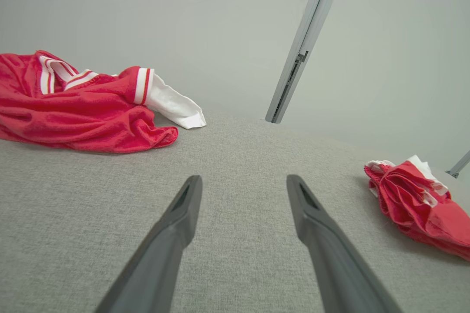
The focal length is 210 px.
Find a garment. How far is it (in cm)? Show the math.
Location: (416, 202)
Opposite edges: (381, 161), (467, 260)
Size in the image = sqrt((467 - 381)**2 + (260 - 161)**2) = 131 px
Real size ~ 16.5 cm
Depth = focal length * real size / size in the image = 210 * 16.5 / 131 = 26.5 cm
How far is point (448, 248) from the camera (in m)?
0.253
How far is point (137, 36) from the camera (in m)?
0.641
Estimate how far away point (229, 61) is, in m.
0.706
